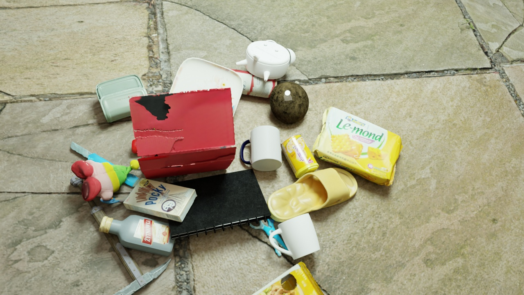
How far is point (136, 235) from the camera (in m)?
0.818
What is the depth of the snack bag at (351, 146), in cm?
104.3
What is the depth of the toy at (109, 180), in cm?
87.9
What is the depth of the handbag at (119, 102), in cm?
100.1
